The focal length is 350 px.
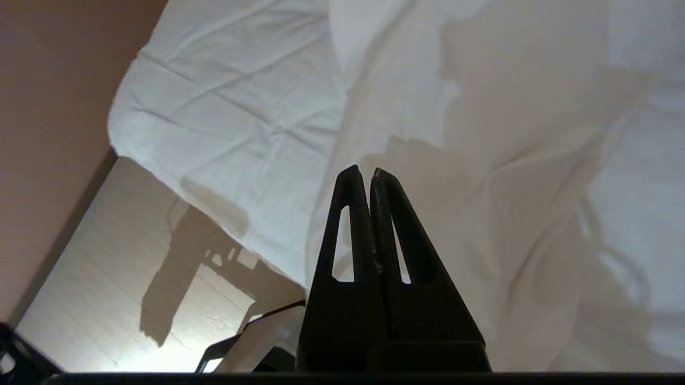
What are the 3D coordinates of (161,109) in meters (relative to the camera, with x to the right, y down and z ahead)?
(-0.271, -0.123, 0.509)

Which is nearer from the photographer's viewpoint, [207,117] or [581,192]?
[581,192]

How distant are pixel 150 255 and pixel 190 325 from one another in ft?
1.087

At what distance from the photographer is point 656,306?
0.834 ft

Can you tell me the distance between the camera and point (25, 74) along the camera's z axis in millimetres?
1086

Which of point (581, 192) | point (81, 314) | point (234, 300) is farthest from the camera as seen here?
point (81, 314)

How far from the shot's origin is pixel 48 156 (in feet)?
4.204

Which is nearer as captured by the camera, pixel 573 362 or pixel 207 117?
pixel 573 362

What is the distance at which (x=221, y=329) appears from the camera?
1.192 meters

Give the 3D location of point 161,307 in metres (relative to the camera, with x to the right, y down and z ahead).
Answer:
(-0.682, 0.429, 1.279)

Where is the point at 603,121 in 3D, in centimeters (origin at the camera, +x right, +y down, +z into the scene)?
(20.4, -5.6, 27.0)

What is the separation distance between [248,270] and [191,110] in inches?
32.12

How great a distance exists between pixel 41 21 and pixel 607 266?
1.466 m

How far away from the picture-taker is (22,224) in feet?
4.355

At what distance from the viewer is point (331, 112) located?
408 millimetres

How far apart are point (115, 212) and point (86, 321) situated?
444 mm

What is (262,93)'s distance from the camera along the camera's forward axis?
45.1 cm

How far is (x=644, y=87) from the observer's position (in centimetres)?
27.2

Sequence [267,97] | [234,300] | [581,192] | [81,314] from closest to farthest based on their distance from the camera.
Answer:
[581,192]
[267,97]
[234,300]
[81,314]

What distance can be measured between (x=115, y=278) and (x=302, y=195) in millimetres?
1349

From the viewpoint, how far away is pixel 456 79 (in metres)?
0.274

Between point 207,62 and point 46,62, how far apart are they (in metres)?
0.990

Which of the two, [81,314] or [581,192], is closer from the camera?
[581,192]
